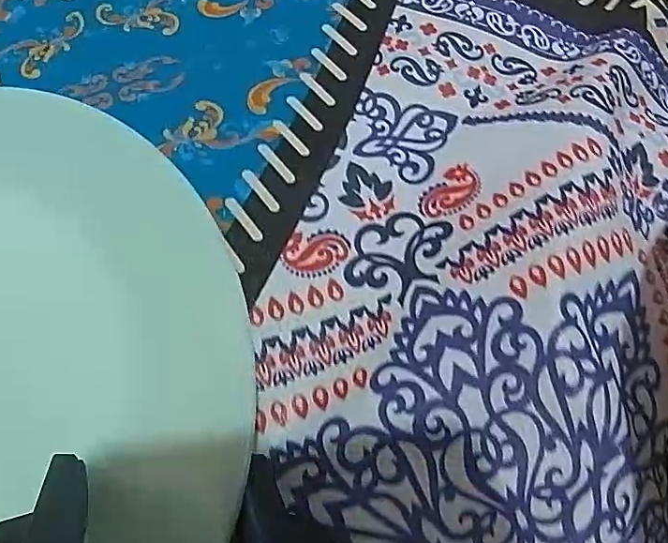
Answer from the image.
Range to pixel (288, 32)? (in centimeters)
Approx. 16.8 centimeters
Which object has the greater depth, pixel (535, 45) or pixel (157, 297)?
Pixel (535, 45)
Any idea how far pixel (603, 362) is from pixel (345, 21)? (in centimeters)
Approx. 12.1 centimeters
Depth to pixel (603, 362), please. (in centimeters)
Approx. 11.5 centimeters
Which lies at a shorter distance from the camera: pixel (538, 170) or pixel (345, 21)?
Pixel (538, 170)
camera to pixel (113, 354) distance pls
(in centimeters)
Approx. 11.2 centimeters
